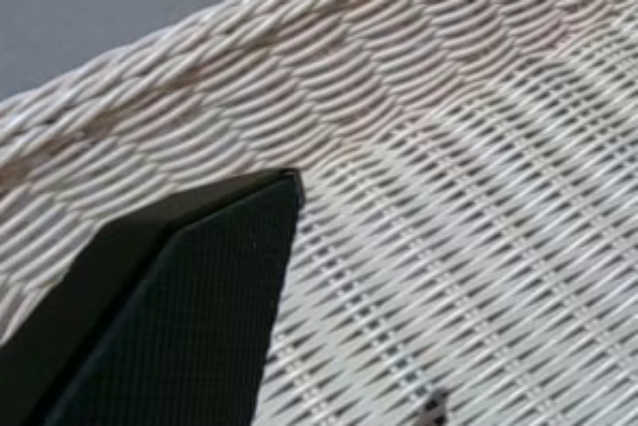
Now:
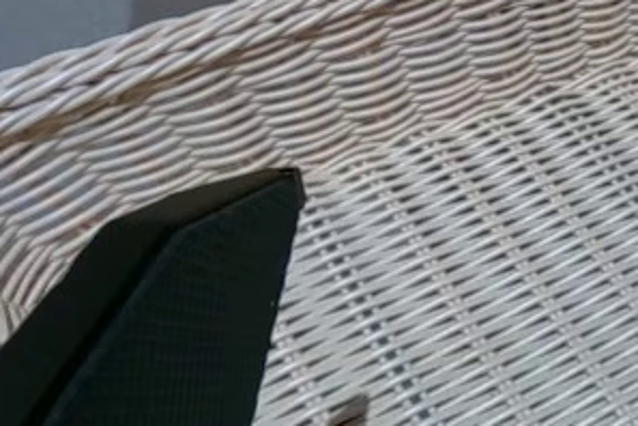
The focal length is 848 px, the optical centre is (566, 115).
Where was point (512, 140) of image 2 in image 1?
[497, 119]
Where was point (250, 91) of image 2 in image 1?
[216, 107]
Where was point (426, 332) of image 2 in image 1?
[433, 324]
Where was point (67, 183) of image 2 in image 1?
[49, 226]
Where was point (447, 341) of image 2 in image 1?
[456, 329]
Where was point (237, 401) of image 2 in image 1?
on the gripper
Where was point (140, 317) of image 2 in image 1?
on the gripper
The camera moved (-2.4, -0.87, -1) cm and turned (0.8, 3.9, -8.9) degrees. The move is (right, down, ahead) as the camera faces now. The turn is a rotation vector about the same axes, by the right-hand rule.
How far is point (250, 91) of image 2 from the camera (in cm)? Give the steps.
In image 1: (216, 107)
Lens distortion: small
Without the rotation = (216, 107) rotated by (-0.8, -3.9, 8.9) degrees = (152, 58)
Disparity in x = 152 - 250 = -98 px
Pixels from centre = 152 - 566 = -414 px
Depth = (focal length * move right - pixels from centre * move ahead) / disparity = (848 * (-2.4) - (-414) * (-1)) / (-98) = (-2035.2 - 414) / (-98) = -2449.2 / (-98) = 25.0 cm
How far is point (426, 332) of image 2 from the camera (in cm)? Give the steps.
In image 1: (433, 324)
Lens distortion: small
Without the rotation = (433, 324) rotated by (-0.8, -3.9, 8.9) degrees = (340, 312)
Disparity in x = 340 - 426 = -86 px
Pixels from centre = 340 - 566 = -226 px
Depth = (focal length * move right - pixels from centre * move ahead) / disparity = (848 * (-2.4) - (-226) * (-1)) / (-86) = (-2035.2 - 226) / (-86) = -2261.2 / (-86) = 26.3 cm
